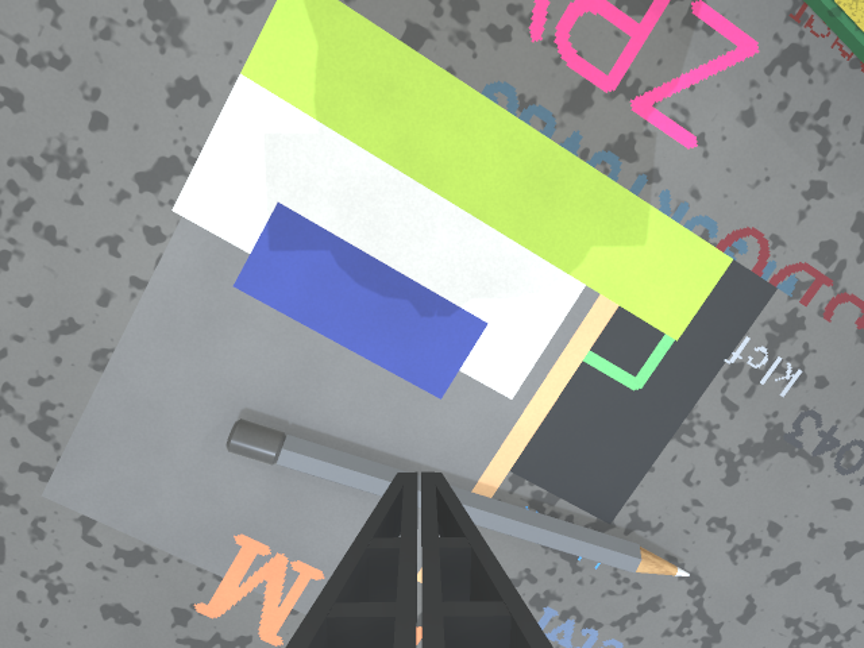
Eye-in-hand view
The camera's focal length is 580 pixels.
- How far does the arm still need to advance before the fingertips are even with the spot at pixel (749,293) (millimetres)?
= 65
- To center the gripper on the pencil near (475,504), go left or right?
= right
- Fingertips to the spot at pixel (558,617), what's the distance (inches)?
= 4.2
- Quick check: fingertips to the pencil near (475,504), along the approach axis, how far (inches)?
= 2.1
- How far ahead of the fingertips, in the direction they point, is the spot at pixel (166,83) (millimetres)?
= 59
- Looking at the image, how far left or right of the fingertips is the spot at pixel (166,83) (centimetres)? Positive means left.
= +5.8
